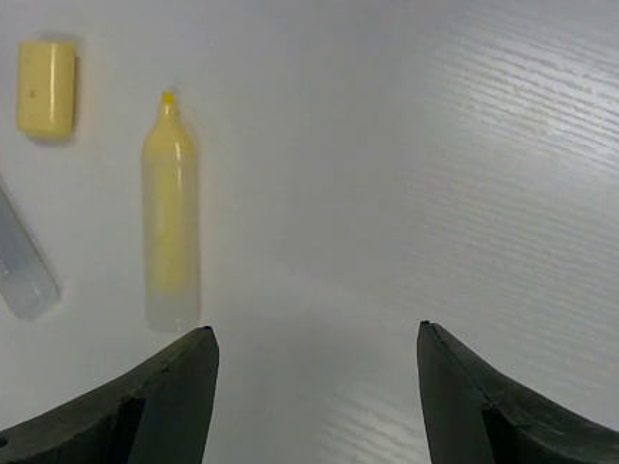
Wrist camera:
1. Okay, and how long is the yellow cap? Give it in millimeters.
My estimate is 42 mm.
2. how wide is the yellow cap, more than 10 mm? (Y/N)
Y
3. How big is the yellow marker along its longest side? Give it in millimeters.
Around 107 mm long.
